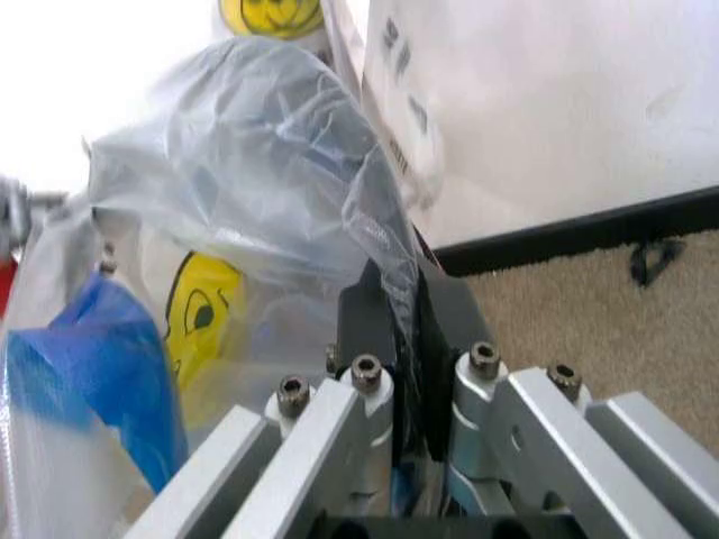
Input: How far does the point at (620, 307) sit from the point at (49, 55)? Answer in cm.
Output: 78.3
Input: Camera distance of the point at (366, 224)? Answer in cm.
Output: 11.8
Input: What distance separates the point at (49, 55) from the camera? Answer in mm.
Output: 482
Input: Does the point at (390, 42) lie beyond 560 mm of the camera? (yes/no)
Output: No
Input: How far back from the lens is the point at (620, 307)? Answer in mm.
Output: 459
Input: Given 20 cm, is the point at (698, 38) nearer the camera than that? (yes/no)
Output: No
